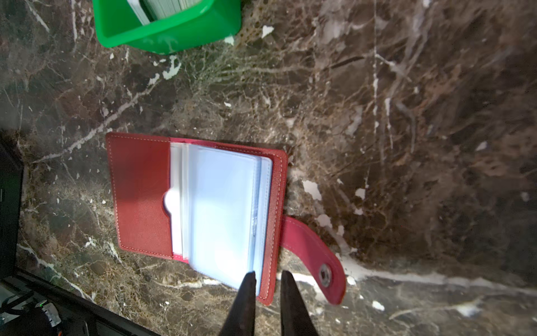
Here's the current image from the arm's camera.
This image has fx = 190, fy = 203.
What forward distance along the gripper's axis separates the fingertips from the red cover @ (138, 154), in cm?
8.9 cm
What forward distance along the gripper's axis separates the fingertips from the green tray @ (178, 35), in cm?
8.3 cm
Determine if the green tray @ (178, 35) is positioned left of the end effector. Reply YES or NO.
YES
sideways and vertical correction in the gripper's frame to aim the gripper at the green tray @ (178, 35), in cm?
5.5 cm left, 10.8 cm up
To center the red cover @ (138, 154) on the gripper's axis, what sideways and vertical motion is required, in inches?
4.2 in left, 1.2 in up
